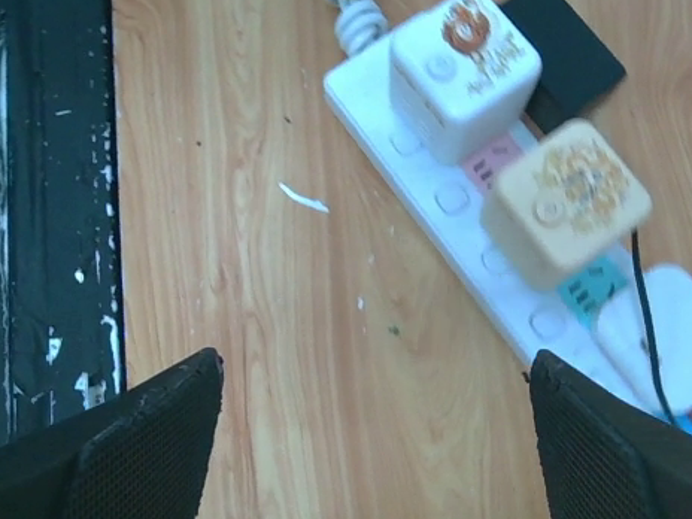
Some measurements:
Compute the depth of the surface at <615, 307> in camera coordinates. It's about 30.8 centimetres away.
How far is the surface at <67, 133> from me, looking through this camera? 41.1 centimetres or so.
distance from the surface at <603, 216> to the surface at <67, 133>? I'd say 32.0 centimetres.
I need to know if the surface at <355, 142> is closer than 29 centimetres to the camera. No.
